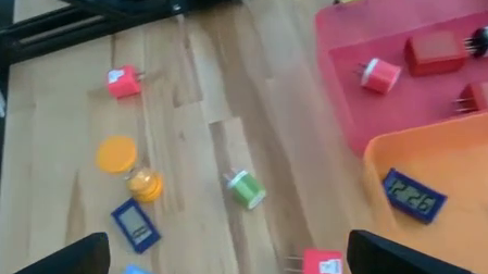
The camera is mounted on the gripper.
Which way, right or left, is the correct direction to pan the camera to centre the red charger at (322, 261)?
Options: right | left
right
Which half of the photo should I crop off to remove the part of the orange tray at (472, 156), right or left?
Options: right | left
right
